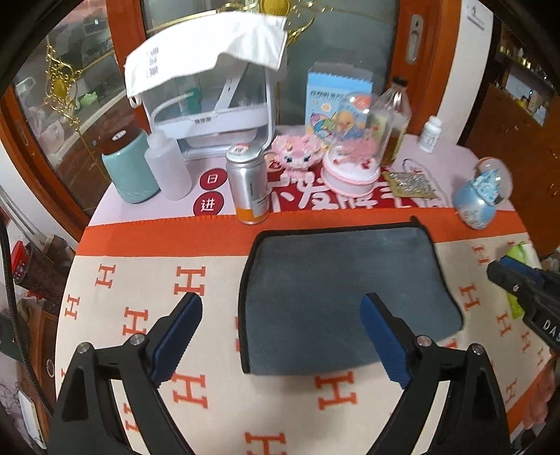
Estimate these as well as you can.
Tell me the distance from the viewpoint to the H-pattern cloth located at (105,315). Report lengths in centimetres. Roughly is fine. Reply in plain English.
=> Maybe 24 centimeters.
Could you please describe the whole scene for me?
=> A table covered with a white cloth with red-orange patterns and a broad red-orange band has a dark grey cloth or mat laid out in the middle. Along the back are assorted items, including a can, bottles, a pink figurine, a teal container and a rack with a white cloth draped over it. Black gripper fingers reach in from the bottom, and wood-framed glass stands behind the table.
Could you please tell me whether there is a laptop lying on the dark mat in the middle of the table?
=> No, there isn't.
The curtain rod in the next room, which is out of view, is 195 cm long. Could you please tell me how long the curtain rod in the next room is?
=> The curtain rod in the next room is 195 cm long.
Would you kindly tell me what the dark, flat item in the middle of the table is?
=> A dark grey cloth or mat.
